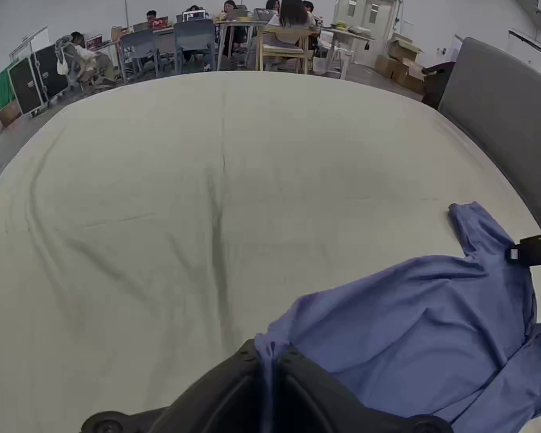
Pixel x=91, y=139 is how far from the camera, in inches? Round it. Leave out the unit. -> 18
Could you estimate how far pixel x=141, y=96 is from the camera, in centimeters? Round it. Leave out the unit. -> 65
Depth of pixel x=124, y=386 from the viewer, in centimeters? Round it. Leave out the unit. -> 15
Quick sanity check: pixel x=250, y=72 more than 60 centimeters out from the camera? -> yes
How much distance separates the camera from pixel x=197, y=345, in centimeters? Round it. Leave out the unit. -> 19
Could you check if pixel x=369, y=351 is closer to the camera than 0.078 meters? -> no
